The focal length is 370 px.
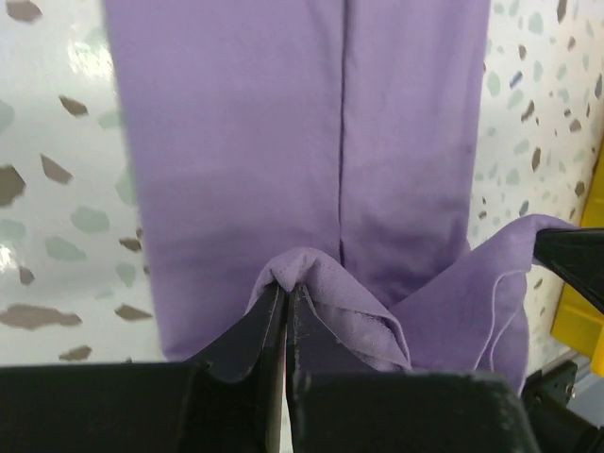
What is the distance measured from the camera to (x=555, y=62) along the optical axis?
0.993ft

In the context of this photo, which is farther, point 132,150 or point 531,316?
point 531,316

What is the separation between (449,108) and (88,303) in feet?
0.817

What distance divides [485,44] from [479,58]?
0.011 meters

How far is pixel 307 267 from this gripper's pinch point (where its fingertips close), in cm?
1.2

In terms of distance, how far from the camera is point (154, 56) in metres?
0.161

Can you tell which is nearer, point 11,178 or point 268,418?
point 268,418

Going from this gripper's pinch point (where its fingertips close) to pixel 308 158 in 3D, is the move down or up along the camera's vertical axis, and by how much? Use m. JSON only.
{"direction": "up", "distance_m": 0.065}

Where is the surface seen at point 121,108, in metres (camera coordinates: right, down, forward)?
(-0.082, -0.053, 0.160)

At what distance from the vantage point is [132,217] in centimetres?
17.5

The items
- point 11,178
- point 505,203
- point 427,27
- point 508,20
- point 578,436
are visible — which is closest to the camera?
point 11,178

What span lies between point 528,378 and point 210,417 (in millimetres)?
514

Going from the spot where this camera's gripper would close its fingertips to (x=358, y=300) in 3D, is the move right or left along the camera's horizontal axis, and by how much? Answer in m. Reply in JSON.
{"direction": "right", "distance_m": 0.030}

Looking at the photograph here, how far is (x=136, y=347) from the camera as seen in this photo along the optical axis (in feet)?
0.633

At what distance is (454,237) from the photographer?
0.940 feet

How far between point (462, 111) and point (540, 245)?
0.388 feet

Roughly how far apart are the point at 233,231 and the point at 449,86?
17.5 cm

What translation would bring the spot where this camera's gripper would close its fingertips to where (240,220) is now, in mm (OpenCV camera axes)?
(-29, -29, 53)

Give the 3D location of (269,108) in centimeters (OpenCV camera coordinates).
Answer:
(-2.0, -6.4, 19.3)

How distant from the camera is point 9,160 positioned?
146mm

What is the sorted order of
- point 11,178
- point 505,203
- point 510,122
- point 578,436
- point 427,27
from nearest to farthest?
1. point 11,178
2. point 427,27
3. point 510,122
4. point 505,203
5. point 578,436

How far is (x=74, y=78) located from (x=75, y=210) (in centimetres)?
5.6

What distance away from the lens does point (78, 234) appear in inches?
6.51

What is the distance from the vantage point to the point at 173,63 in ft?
0.542

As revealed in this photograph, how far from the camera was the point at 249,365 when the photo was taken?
0.070 m

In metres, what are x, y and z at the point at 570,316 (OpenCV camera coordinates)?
(0.298, 0.099, 0.413)
